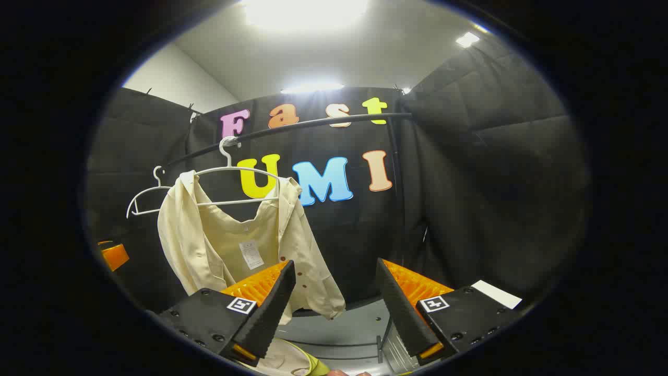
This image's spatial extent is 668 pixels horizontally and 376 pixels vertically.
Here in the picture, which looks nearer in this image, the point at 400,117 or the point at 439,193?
the point at 400,117

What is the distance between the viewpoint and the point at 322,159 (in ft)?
3.38

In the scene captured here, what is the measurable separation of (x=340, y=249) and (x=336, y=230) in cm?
15.7

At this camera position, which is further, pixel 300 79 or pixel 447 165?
pixel 300 79

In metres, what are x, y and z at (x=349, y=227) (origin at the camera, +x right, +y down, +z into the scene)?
(0.088, 0.254, 1.037)

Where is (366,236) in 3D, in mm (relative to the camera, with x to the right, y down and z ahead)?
(202, 331, 1054)

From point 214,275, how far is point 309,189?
795 mm

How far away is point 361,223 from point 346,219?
0.346 feet

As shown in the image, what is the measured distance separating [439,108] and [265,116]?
1146 mm

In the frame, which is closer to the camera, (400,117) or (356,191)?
(400,117)

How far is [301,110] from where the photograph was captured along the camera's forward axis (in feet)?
3.42

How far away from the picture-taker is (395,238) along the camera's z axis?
108.9 cm

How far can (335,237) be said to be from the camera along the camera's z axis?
1028 mm

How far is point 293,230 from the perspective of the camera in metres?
0.44

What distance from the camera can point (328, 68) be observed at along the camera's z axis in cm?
181.4

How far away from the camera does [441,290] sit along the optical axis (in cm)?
7.6

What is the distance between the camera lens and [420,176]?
38.29 inches

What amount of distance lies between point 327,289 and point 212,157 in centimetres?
117.7

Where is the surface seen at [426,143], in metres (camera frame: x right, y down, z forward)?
(0.567, -0.347, 0.894)

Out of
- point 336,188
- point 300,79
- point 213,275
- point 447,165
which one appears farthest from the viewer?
point 300,79

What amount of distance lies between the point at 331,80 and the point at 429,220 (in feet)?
8.67

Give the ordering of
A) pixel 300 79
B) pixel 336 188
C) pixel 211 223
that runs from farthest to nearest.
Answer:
1. pixel 300 79
2. pixel 336 188
3. pixel 211 223

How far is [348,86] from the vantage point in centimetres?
108.8
